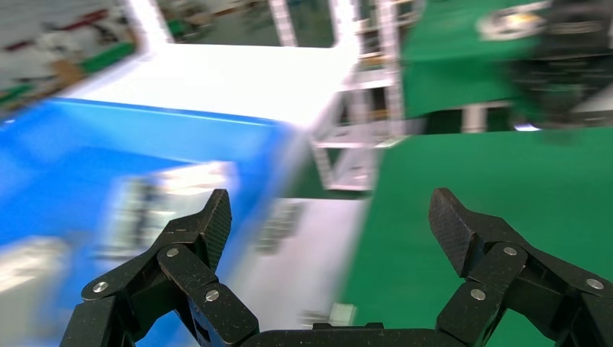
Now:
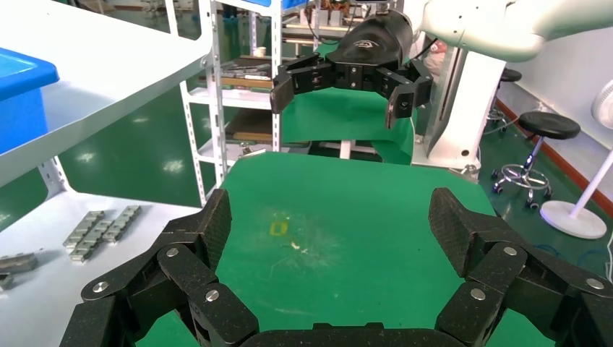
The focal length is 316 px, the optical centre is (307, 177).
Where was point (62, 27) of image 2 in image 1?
[235, 67]
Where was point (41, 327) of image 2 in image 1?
[258, 313]
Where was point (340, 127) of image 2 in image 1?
[469, 90]
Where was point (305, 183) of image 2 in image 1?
[461, 167]
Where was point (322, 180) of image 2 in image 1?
[479, 161]
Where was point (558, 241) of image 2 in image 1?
out of view
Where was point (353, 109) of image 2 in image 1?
[484, 67]
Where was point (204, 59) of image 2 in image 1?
[356, 65]
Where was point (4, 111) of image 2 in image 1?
[266, 171]
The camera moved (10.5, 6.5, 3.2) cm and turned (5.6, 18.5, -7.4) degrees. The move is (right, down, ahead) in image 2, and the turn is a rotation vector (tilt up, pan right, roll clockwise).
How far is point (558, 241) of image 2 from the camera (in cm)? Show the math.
Same point in image 1: out of view, so can't triangulate
Depth ~ 188.4 cm
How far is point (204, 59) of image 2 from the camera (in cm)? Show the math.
Same point in image 1: (356, 65)
Lens distortion: small
With the camera's turn undone = (356, 65) rotated by (-5.6, -18.5, 7.4) degrees = (265, 100)
Disparity in x = 265 - 204 = 61 px
Pixels from centre = 265 - 307 = -42 px
Depth = (focal length * move right - pixels from centre * move ahead) / disparity = (316 * 10.5 - (-42) * 3.2) / 61 = (3318 - (-134.4)) / 61 = 3452.4 / 61 = 56.6 cm
